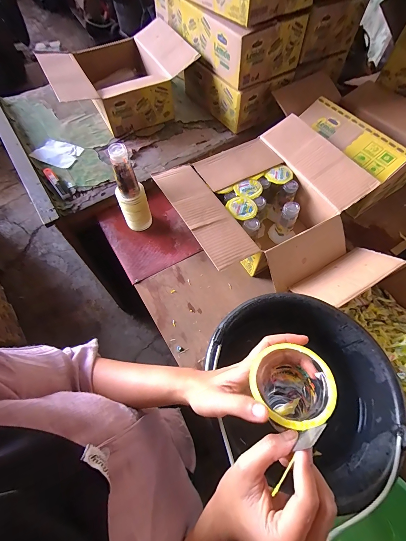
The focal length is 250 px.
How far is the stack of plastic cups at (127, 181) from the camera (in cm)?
64.2
